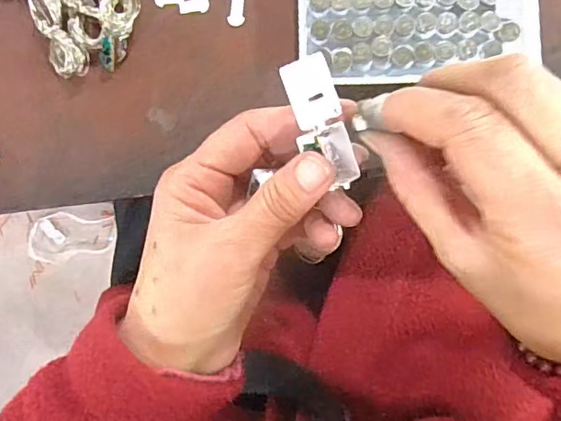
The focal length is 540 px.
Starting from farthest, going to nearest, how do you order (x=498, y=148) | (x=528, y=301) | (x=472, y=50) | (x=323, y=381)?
1. (x=323, y=381)
2. (x=472, y=50)
3. (x=528, y=301)
4. (x=498, y=148)

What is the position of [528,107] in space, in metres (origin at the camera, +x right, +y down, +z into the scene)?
(0.073, -0.032, 0.165)

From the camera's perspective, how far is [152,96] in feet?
1.021

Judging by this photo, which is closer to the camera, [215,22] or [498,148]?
[498,148]

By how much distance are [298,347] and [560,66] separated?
0.233 meters

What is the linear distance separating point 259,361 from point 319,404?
0.155 feet

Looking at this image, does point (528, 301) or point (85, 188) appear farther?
point (85, 188)

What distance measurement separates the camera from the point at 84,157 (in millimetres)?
312

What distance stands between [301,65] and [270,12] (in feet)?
0.356

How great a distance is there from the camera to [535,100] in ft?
0.540

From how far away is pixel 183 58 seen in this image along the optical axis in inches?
12.23

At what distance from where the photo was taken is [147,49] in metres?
0.307

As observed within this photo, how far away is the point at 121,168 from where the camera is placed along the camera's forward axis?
0.313 meters

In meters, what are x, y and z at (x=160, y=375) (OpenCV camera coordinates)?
(-0.049, 0.065, 0.215)

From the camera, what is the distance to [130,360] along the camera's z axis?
0.696 ft

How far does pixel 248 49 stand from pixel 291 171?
123mm

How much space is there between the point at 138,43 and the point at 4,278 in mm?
907

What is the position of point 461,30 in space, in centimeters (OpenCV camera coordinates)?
(10.0, -10.1, 30.3)

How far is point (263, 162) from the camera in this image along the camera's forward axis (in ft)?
0.821

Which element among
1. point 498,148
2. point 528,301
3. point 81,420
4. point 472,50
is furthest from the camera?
point 472,50

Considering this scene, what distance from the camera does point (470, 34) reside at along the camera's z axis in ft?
0.998

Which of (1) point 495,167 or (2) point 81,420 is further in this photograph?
(2) point 81,420

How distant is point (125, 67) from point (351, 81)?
5.25 inches
